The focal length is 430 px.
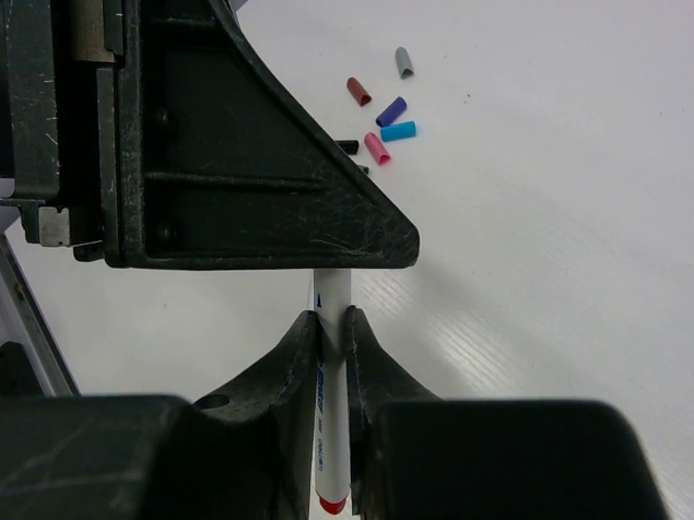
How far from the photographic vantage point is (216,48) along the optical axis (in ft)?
0.372

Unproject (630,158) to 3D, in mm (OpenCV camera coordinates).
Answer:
(204, -73, 308)

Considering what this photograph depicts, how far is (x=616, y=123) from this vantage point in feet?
1.054

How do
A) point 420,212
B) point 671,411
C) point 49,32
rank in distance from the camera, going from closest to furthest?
point 49,32 < point 671,411 < point 420,212

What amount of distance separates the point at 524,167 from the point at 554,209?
42 millimetres

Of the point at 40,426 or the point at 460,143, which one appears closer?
the point at 40,426

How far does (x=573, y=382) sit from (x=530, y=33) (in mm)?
300

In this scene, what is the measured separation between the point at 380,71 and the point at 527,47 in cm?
13.2

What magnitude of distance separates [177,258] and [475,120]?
315 millimetres

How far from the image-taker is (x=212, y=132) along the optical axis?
116mm

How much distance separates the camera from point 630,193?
29.8 cm

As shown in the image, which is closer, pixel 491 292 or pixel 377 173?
pixel 491 292

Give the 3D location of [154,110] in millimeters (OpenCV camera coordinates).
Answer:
(-49, -38, 110)

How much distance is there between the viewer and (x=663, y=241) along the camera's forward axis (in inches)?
10.98

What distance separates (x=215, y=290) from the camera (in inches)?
14.89

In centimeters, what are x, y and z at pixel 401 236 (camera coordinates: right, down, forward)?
(1.6, -0.7, 12.8)

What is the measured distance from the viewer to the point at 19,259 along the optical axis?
480mm

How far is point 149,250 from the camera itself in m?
0.109

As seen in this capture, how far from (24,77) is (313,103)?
35.5 centimetres

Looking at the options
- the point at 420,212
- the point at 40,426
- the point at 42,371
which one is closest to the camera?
the point at 40,426

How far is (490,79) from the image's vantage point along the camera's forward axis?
37.3cm

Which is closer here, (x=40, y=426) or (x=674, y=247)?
(x=40, y=426)

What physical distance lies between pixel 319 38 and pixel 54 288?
38.4 centimetres
